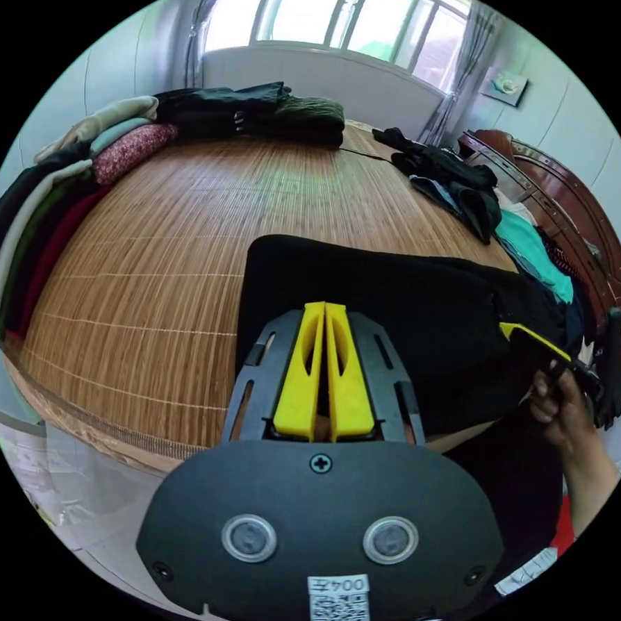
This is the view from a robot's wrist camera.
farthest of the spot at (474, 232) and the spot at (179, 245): spot at (474, 232)
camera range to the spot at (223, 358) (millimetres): 167
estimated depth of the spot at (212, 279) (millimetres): 205
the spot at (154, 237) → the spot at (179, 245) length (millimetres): 57
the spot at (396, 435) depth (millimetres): 55
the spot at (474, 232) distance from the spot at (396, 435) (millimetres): 652
